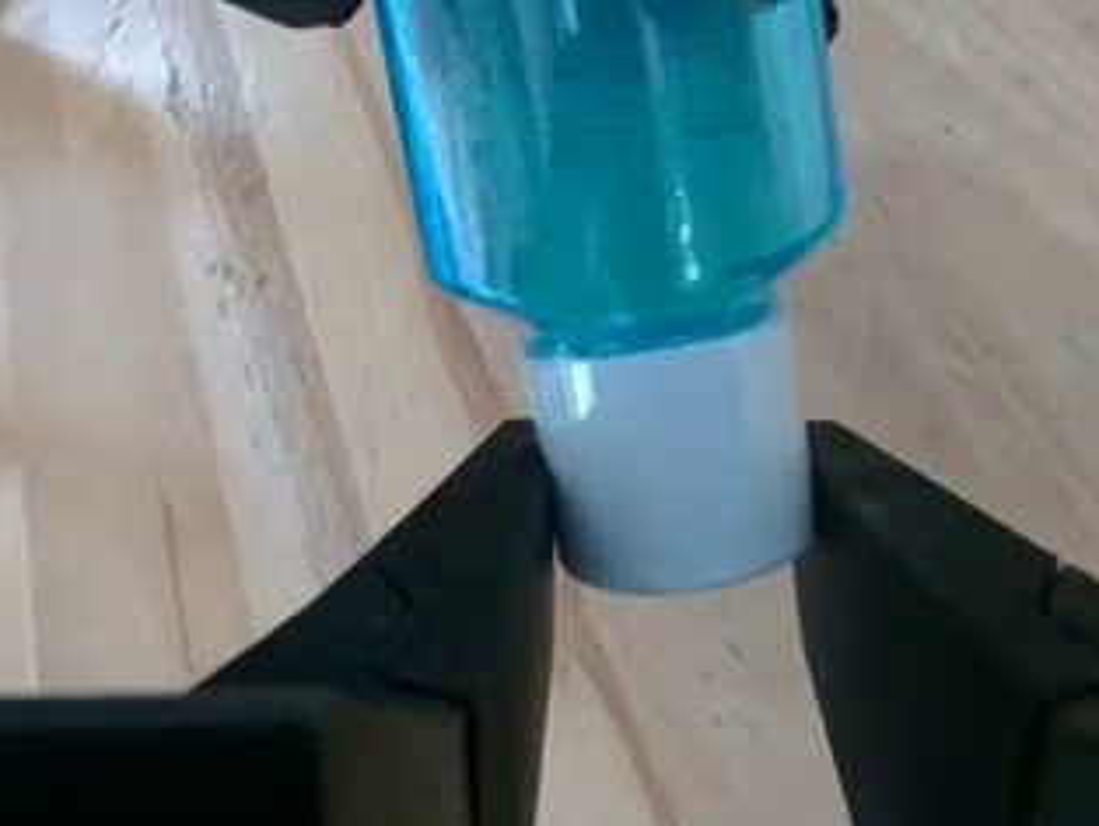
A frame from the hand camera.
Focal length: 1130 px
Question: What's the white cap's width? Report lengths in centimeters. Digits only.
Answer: 2.0

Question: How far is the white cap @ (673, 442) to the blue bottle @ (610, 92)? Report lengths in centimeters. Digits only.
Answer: 2.7

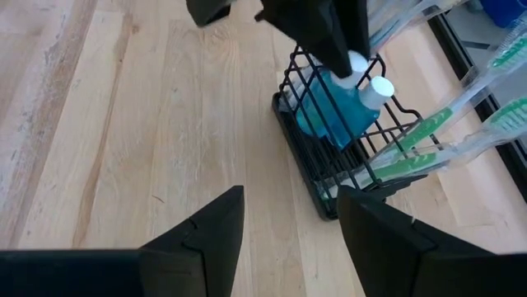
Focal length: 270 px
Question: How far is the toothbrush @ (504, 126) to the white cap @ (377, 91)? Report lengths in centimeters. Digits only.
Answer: 10.0

